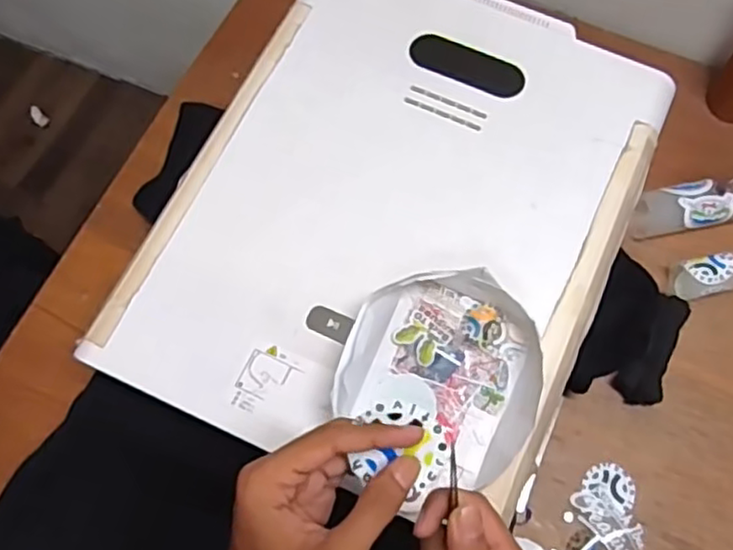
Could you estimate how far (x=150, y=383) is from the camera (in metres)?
0.59

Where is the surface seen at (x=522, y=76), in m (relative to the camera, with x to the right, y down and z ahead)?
(0.159, -0.202, 0.675)

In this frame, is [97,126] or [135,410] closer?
[135,410]

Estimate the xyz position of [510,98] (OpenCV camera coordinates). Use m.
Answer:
(0.146, -0.177, 0.669)

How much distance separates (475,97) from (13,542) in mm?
623

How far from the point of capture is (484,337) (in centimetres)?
57.4

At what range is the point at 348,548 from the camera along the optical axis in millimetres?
341

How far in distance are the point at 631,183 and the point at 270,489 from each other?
0.47 metres

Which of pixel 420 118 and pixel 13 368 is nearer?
pixel 420 118

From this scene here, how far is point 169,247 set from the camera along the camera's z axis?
640 mm

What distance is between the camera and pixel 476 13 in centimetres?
70.5

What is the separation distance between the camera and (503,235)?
615 millimetres

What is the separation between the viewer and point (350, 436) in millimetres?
355

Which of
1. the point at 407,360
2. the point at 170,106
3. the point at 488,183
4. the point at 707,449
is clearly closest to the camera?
the point at 407,360

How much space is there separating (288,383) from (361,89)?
0.996 feet

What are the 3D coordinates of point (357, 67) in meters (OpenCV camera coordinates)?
(-0.008, -0.212, 0.689)

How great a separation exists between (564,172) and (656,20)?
434 millimetres

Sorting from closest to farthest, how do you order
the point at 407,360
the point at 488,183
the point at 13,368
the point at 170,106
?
the point at 407,360, the point at 488,183, the point at 13,368, the point at 170,106

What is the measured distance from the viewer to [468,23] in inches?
27.55

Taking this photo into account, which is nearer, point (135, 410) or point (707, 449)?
point (135, 410)

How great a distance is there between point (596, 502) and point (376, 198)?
395 millimetres

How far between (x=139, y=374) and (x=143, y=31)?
1.62 metres

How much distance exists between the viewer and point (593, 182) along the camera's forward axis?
633mm
